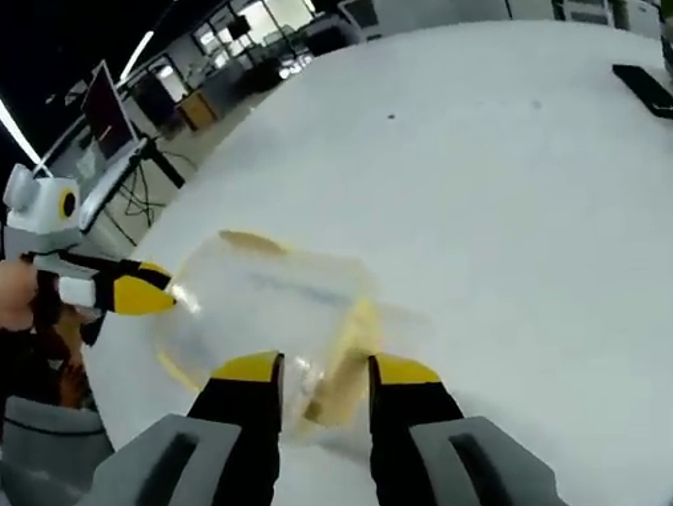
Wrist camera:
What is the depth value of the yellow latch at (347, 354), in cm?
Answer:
12.3 cm
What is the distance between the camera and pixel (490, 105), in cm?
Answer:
29.2 cm
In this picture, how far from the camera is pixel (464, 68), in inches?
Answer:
15.0 in
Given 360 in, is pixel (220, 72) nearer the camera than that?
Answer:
yep
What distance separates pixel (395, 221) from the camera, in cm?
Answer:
25.2 cm
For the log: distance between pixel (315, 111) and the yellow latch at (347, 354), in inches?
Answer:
19.7 in
